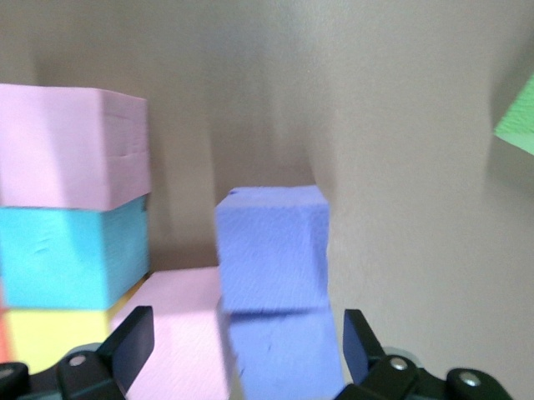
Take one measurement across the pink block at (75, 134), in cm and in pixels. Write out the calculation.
Actual span ≈ 6.1 cm
Edges: (72, 207), (77, 87)
Span in the image = √((77 − 72)² + (207 − 87)²) = 120 px
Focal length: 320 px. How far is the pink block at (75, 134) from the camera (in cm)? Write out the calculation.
Depth = focal length × actual span ÷ span in the image = 320 × 6.1 ÷ 120 = 16.3 cm
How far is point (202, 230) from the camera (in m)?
0.232
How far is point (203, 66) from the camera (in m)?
0.210
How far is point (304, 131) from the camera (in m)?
0.216
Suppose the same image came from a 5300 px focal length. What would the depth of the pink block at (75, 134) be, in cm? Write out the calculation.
Depth = focal length × actual span ÷ span in the image = 5300 × 6.1 ÷ 120 = 269.4 cm
